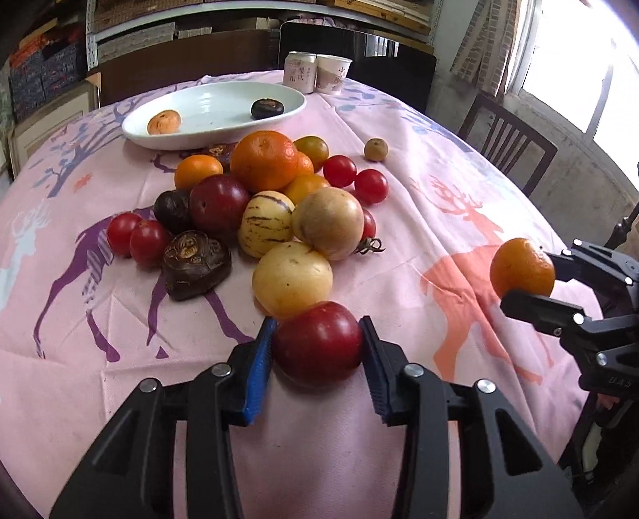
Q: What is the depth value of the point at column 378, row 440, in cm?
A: Approximately 9.3 cm.
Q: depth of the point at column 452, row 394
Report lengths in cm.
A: About 6.7 cm from the camera.
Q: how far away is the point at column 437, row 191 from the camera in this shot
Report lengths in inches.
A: That's 9.5 in.
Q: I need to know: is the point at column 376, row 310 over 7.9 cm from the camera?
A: yes
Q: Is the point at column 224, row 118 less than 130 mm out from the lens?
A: no
